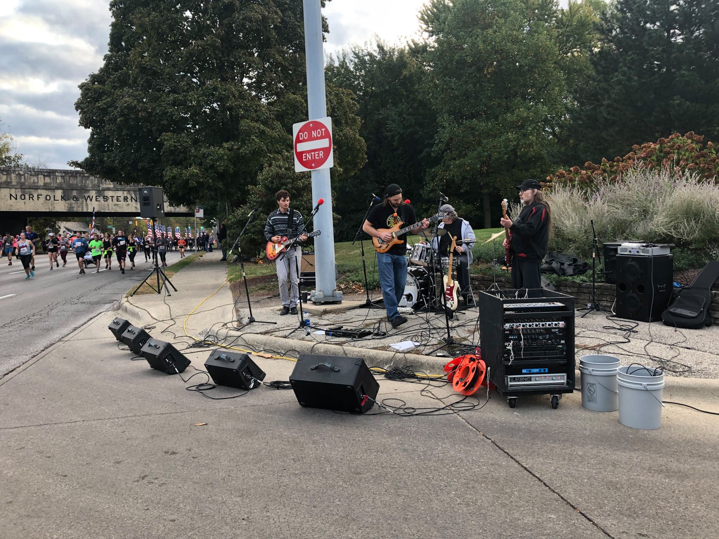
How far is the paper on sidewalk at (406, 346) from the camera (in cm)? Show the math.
Edge pixels: (393, 348), (419, 342)
True span ≈ 34.5 cm
Apparent span = √((419 - 393)² + (348 - 342)²) = 27 px
Focal length ≈ 530 px
Depth = focal length × true span / apparent span = 530 × 34.5 / 27 = 677.2 cm
